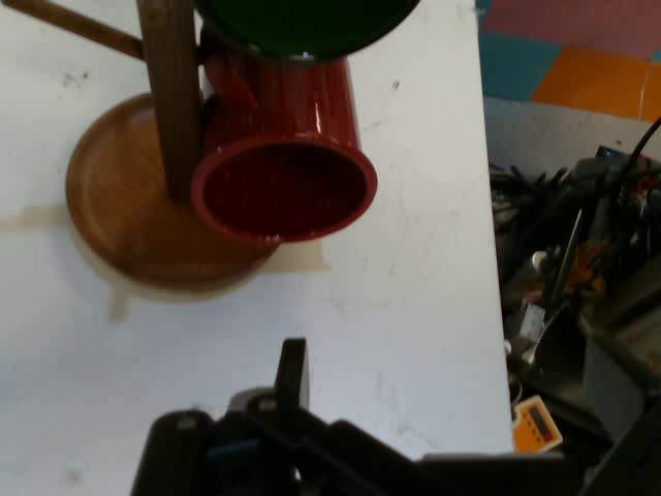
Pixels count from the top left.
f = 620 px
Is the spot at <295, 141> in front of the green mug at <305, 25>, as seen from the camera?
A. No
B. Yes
A
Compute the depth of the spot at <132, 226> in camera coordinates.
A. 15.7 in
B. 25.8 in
A
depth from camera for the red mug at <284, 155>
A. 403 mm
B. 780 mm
A
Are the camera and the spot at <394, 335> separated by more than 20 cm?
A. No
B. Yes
B
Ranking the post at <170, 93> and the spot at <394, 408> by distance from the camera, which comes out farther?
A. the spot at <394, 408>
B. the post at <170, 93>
A
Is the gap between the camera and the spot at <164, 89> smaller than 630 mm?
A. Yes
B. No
A
